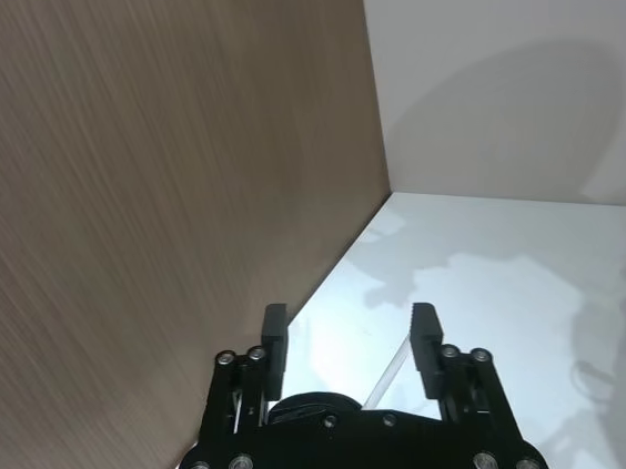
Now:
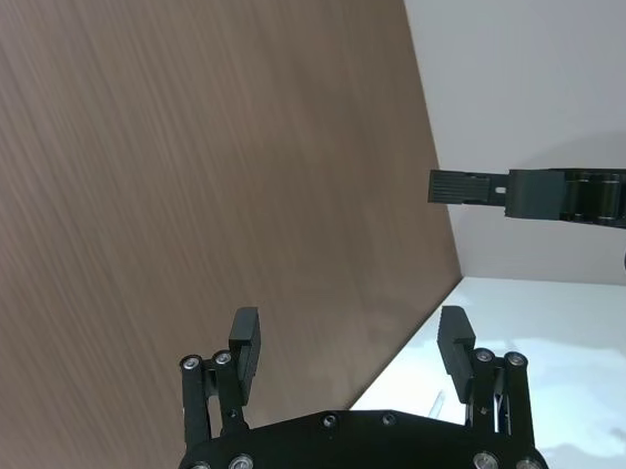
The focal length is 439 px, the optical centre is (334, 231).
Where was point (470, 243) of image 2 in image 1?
[402, 157]
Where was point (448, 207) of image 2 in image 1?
[382, 118]
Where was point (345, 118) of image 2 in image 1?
[274, 0]
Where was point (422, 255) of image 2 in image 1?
[354, 170]
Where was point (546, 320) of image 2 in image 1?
[478, 237]
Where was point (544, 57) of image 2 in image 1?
out of view
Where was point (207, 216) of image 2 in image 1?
[98, 119]
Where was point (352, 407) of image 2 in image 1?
[285, 335]
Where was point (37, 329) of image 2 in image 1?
out of view
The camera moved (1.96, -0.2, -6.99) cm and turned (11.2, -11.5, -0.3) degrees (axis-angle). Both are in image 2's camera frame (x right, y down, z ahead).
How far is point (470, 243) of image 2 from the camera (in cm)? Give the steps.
In image 1: (402, 157)
Lens distortion: small
With the camera's turn undone = (402, 157) rotated by (-11.2, 11.5, 0.3) degrees = (495, 243)
Parallax in x = 495 − 470 = 25 px
Pixels from centre = 495 − 334 = 161 px
Depth = (focal length × move right − pixels from centre × move ahead) / parallax = (439 × 1.96 − 161 × (-6.99)) / 25 = (860.44 − (-1125.39)) / 25 = 1985.83 / 25 = 79.4 cm
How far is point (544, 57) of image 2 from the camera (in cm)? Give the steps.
In image 1: out of view, so can't triangulate
Depth by eye ≈ 59.4 cm
